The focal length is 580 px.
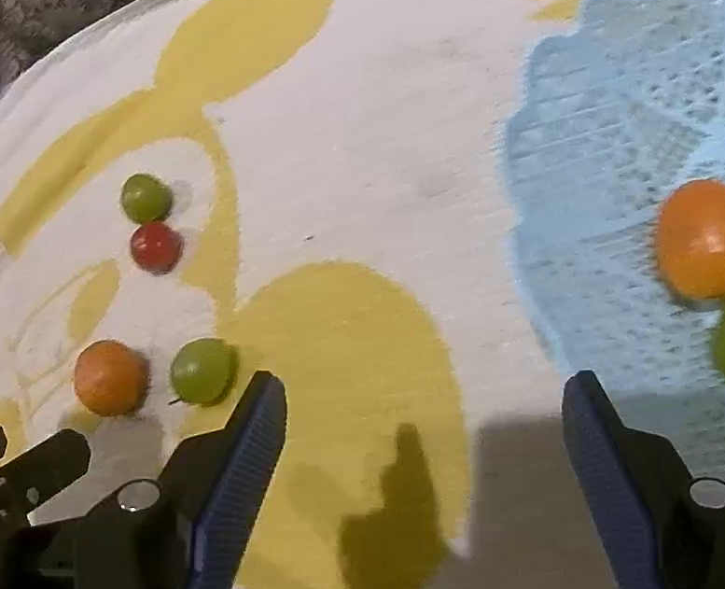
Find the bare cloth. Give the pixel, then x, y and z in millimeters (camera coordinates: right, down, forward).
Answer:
(387, 151), at (11, -67, 267)

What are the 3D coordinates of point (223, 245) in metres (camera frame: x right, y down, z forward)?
(-0.073, -0.025, 0.296)

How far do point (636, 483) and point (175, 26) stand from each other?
0.460 m

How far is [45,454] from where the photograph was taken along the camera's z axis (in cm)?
17.8

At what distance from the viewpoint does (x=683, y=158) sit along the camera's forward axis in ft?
0.643

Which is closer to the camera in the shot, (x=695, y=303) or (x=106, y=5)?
(x=695, y=303)

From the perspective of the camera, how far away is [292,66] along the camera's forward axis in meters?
0.325

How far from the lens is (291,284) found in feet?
0.873

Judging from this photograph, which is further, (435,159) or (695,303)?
(435,159)

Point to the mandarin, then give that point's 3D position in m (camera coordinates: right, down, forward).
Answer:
(109, 376), at (-0.126, 0.042, 0.265)

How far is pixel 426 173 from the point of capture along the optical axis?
0.825ft

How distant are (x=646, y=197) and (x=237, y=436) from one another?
0.559ft

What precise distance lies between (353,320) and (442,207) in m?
0.061

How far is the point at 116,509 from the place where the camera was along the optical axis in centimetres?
7.8

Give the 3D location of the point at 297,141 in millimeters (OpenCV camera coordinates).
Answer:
(-36, -81, 298)

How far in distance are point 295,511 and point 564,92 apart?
19.2 centimetres

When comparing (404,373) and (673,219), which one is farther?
(404,373)

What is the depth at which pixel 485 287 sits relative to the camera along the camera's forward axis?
0.219 metres

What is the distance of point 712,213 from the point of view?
15.7cm
